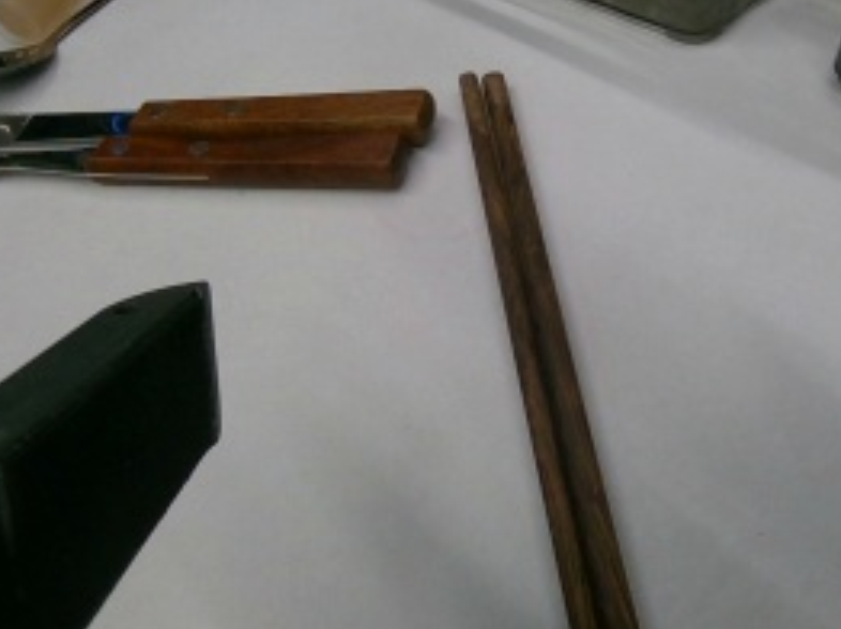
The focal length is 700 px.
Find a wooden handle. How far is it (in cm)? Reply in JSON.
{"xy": [370, 110], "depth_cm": 20.1}
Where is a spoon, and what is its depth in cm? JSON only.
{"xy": [4, 62], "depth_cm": 25.8}
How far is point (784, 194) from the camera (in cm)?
17.6
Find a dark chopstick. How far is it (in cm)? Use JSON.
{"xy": [598, 601], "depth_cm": 12.1}
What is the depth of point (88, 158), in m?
0.21
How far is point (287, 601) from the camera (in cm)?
12.8
